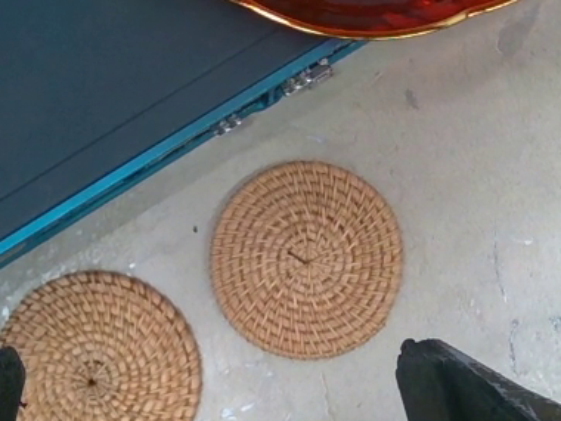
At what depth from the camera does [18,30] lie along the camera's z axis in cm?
28.4

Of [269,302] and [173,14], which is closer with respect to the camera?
[173,14]

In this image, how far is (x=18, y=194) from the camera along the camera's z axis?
279 millimetres

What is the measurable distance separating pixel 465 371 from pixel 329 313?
0.666ft

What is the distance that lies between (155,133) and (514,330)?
205 mm

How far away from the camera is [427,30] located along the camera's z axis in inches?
10.02

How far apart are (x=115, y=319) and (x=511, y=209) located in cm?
21.0

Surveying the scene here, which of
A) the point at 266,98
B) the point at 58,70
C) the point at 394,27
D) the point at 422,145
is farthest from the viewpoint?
the point at 422,145

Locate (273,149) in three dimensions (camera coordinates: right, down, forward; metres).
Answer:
(-0.004, -0.031, 0.328)

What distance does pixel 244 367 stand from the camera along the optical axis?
1.052ft

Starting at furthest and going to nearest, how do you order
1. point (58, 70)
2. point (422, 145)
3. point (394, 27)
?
point (422, 145) > point (58, 70) > point (394, 27)

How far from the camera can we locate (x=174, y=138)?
0.284 metres

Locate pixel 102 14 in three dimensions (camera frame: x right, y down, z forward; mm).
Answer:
(-80, -88, 286)

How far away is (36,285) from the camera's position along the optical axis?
0.319 m

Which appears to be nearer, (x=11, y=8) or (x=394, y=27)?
(x=394, y=27)

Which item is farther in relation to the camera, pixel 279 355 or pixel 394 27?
pixel 279 355

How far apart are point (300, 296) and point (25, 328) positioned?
14.0 centimetres

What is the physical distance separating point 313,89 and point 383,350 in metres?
0.139

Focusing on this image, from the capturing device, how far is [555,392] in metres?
0.326

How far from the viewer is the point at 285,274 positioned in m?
0.320

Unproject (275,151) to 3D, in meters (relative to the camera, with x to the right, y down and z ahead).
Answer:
(-0.003, -0.030, 0.328)

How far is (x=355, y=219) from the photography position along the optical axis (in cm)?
32.2

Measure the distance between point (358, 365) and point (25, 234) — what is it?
0.571ft
